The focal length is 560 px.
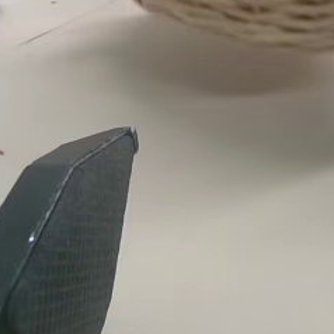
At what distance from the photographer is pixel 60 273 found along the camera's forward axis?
0.073m

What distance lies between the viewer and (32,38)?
1.303ft

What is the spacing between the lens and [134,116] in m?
0.330

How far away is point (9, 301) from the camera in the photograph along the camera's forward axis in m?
0.062

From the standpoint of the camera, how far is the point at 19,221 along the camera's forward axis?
69mm

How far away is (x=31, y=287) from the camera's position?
0.215 feet

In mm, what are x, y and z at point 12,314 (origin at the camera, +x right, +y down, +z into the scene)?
(-16, 15, 62)

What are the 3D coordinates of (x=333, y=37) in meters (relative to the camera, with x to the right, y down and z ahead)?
(0.095, -0.074, 0.303)

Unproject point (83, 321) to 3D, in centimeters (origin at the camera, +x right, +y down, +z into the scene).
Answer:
(-1.1, 2.0, 7.9)

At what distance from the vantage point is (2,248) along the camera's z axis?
0.066 m

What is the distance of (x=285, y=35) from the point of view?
299 mm

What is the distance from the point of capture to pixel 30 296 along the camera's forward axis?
0.214 ft
